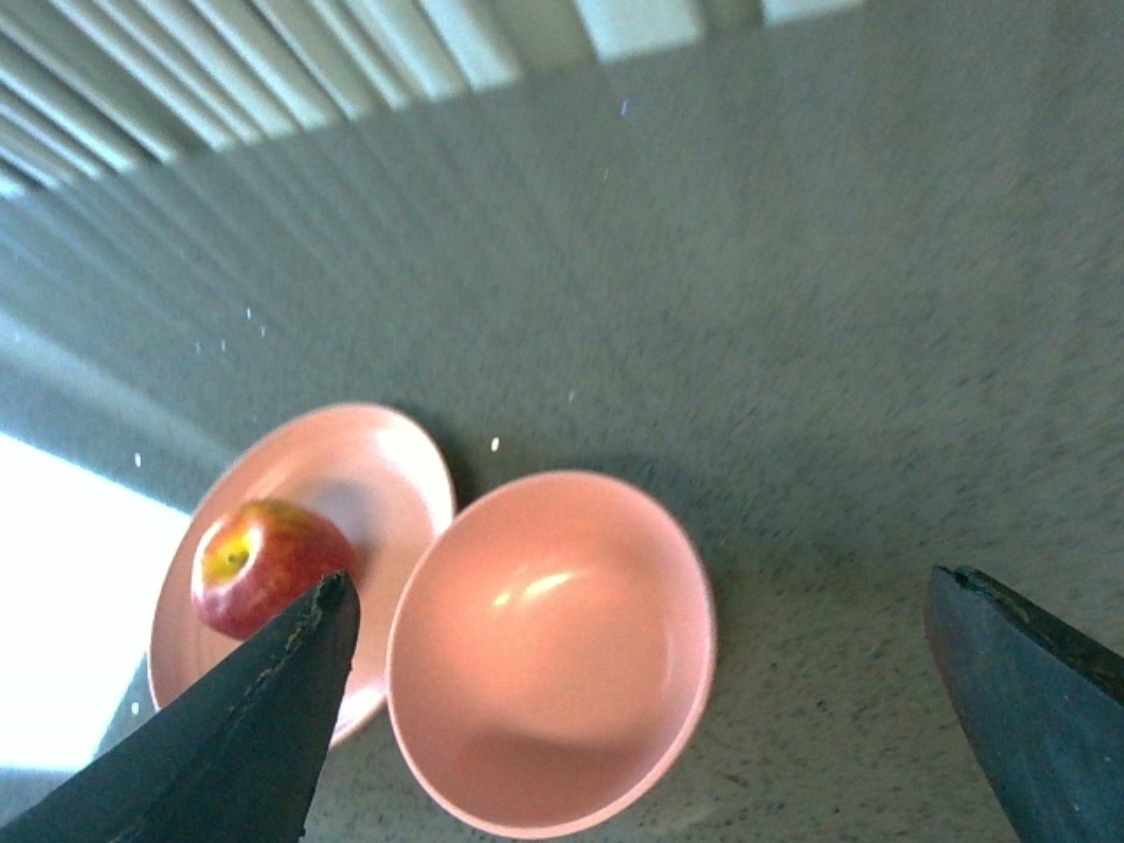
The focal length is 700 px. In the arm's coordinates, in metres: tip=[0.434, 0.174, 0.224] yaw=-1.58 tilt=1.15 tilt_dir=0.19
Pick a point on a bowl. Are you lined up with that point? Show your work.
Bowl: at (555, 641)
Going straight down, the gripper lands at: (811, 772)
Gap right in the picture: about -0.102 m
Gap up in the picture: about 0.058 m
Picture right, in the arm's axes = (cos(yaw), sin(yaw)) = (cos(-1.58), sin(-1.58)) = (-0.009, -1.000)
Picture up, in the arm's axes = (-sin(yaw), cos(yaw)) = (1.000, -0.009)
Move = gap right * picture right + gap up * picture up = -0.102 * (-0.009, -1.000) + 0.058 * (1.000, -0.009) = (0.059, 0.101) m
New position = tip + move = (0.434, 0.174) + (0.059, 0.101) = (0.493, 0.275) m
Length of the move = sqrt(0.059^2 + 0.101^2) = 0.117 m
Lined up (within 0.02 m)? 0.117 >= 0.02, so no
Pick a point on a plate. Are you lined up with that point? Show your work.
Plate: at (360, 464)
Going straight down, the gripper lands at: (811, 772)
Gap right in the picture: about -0.232 m
Gap up in the picture: about 0.180 m
Picture right, in the arm's axes = (cos(yaw), sin(yaw)) = (cos(-1.58), sin(-1.58)) = (-0.009, -1.000)
Picture up, in the arm's axes = (-sin(yaw), cos(yaw)) = (1.000, -0.009)
Move = gap right * picture right + gap up * picture up = -0.232 * (-0.009, -1.000) + 0.180 * (1.000, -0.009) = (0.182, 0.230) m
New position = tip + move = (0.434, 0.174) + (0.182, 0.230) = (0.616, 0.404) m
Length of the move = sqrt(0.182^2 + 0.230^2) = 0.293 m
Lined up (within 0.02 m)? 0.293 >= 0.02, so no
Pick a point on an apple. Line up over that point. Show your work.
Apple: at (271, 548)
Going straight down, the gripper lands at: (811, 772)
Gap right in the picture: about -0.223 m
Gap up in the picture: about 0.099 m
Picture right, in the arm's axes = (cos(yaw), sin(yaw)) = (cos(-1.58), sin(-1.58)) = (-0.009, -1.000)
Picture up, in the arm's axes = (-sin(yaw), cos(yaw)) = (1.000, -0.009)
Move = gap right * picture right + gap up * picture up = -0.223 * (-0.009, -1.000) + 0.099 * (1.000, -0.009) = (0.101, 0.222) m
New position = tip + move = (0.434, 0.174) + (0.101, 0.222) = (0.535, 0.396) m
Length of the move = sqrt(0.101^2 + 0.222^2) = 0.244 m
Lined up to begin with (within 0.02 m)? 0.244 >= 0.02, so no
